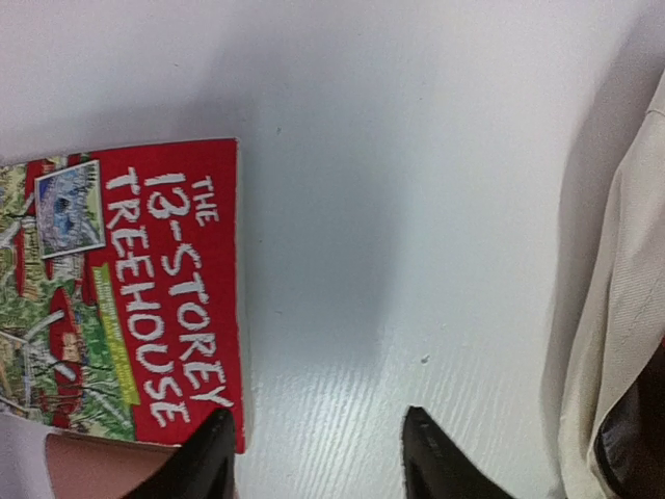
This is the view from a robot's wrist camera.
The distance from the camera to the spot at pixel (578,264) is 0.16 metres.
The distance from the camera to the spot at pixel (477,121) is 0.16 metres.
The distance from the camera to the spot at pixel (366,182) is 0.15 metres.
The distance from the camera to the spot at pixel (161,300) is 0.13 metres.
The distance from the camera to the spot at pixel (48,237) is 0.13 metres.
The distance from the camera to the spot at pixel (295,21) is 0.15 metres.
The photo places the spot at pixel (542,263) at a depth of 0.16 metres.
